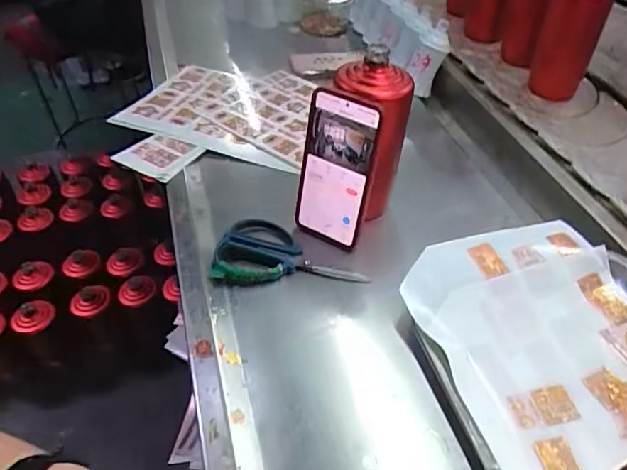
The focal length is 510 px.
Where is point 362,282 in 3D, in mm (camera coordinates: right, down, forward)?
(53, 51, 537)

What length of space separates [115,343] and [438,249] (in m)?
0.85

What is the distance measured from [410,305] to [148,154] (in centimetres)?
40.0

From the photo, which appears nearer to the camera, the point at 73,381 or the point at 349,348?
the point at 349,348

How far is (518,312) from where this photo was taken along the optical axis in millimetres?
494

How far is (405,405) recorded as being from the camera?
438 mm

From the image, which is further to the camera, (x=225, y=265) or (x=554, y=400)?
(x=225, y=265)

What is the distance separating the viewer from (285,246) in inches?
22.13

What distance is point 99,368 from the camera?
1.13m

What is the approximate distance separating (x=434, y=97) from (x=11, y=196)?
1065mm

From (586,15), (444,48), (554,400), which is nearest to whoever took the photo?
(554,400)

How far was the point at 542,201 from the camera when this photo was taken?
0.71 metres

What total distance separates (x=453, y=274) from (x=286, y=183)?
0.815ft

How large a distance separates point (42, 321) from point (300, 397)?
79.0cm

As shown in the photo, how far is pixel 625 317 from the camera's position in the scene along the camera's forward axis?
0.50 metres

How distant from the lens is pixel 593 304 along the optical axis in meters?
0.51

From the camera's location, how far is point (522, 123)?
751mm

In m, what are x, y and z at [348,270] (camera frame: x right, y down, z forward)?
(0.038, 0.039, 0.548)

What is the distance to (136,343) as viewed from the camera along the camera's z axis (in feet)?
3.71

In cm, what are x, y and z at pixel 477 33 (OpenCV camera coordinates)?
(33.3, -40.8, 100.9)

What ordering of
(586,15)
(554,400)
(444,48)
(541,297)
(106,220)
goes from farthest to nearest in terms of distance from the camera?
(106,220), (444,48), (586,15), (541,297), (554,400)

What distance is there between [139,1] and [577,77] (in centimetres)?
95.7
